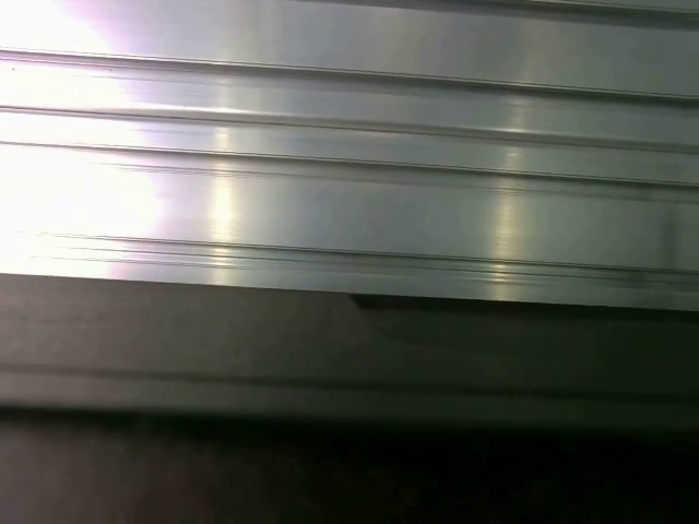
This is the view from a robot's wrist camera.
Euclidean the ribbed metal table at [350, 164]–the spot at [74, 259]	147 millimeters
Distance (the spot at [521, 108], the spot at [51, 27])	213 millimeters
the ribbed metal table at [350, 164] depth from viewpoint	203 millimeters
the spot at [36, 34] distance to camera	189 millimeters
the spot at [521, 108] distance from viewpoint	196 millimeters
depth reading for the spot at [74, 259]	217 millimeters
